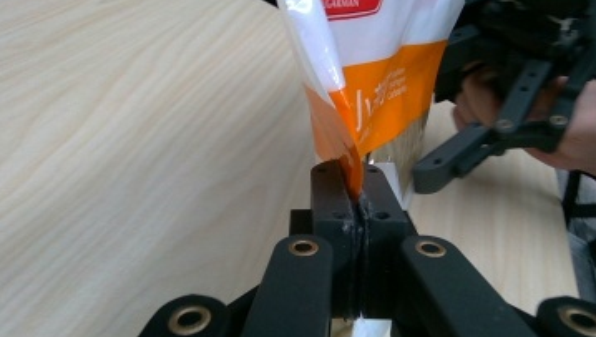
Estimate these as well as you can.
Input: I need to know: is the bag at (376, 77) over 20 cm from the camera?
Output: No.
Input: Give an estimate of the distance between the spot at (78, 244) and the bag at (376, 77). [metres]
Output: 0.160 m.
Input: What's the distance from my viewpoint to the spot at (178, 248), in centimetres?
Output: 18.8 cm.
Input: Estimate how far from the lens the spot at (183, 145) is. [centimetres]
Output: 23.0 cm.
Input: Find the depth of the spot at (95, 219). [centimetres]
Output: 18.4 cm.
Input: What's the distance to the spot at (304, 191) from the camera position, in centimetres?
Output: 23.7 cm.
